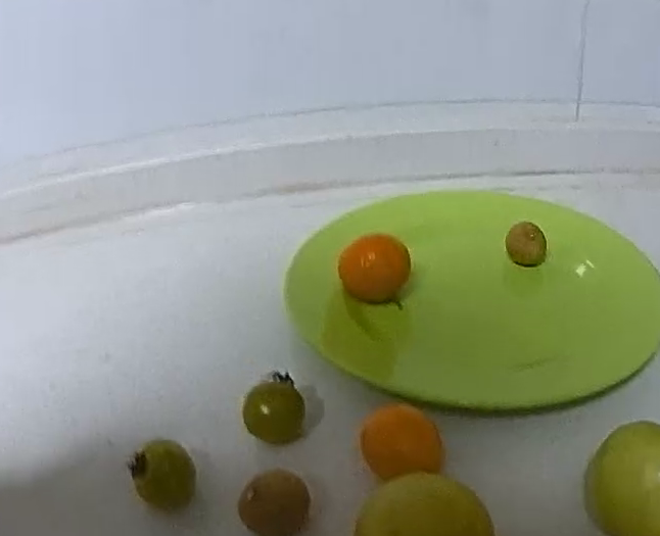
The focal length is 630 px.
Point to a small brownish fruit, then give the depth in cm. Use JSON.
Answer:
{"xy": [525, 242], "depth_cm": 37.2}

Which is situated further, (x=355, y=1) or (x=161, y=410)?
(x=355, y=1)

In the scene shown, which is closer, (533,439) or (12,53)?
(533,439)

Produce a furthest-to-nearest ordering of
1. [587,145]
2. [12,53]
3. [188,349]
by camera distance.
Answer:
[587,145]
[12,53]
[188,349]

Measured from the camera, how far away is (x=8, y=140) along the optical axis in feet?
1.58

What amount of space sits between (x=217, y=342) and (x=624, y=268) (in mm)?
244

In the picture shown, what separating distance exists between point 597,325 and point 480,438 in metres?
0.10

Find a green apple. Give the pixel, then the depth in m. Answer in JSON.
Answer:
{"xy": [648, 482], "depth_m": 0.191}

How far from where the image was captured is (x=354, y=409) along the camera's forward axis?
0.960ft

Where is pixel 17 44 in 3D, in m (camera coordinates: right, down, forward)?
(-0.253, -0.188, 0.441)

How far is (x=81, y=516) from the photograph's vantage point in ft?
0.82

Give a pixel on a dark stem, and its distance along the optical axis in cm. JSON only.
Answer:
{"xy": [282, 378], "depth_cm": 28.4}

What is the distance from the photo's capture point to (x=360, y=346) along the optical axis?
31.3cm

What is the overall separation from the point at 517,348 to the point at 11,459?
0.883 feet

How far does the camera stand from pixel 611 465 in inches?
8.05

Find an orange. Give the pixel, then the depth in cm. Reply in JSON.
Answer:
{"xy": [374, 264], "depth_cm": 34.0}

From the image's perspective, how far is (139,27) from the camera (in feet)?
1.47

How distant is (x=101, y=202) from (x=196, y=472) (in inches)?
12.10

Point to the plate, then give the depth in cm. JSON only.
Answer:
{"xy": [574, 364], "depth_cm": 28.8}

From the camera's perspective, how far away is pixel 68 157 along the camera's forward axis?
494mm

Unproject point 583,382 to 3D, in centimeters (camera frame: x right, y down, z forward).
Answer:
(11.6, 5.1, 26.8)

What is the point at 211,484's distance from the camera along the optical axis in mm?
260
